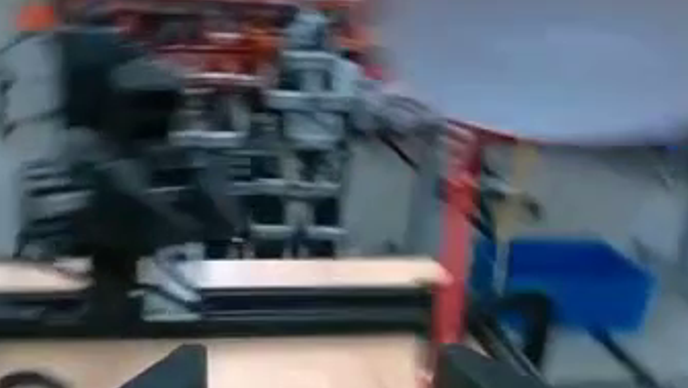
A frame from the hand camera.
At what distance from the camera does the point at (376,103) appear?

2.23 m

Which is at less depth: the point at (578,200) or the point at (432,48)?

the point at (432,48)

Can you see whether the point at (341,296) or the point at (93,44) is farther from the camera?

the point at (341,296)

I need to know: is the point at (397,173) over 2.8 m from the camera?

yes

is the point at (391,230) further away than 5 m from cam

no

